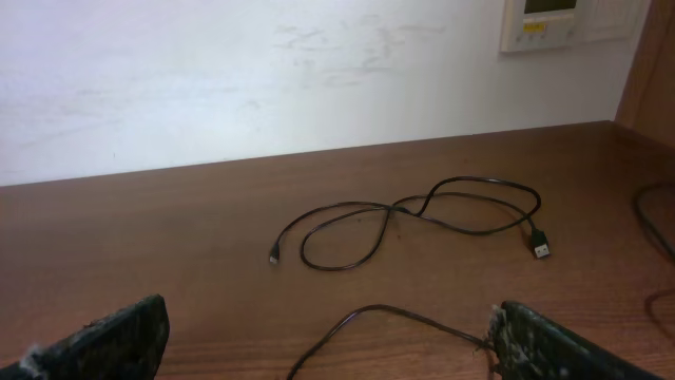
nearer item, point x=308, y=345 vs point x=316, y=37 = Point x=308, y=345
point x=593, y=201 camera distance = 422 mm
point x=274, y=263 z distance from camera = 375 mm
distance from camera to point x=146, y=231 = 451 mm
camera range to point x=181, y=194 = 535 mm
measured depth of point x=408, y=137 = 637 mm
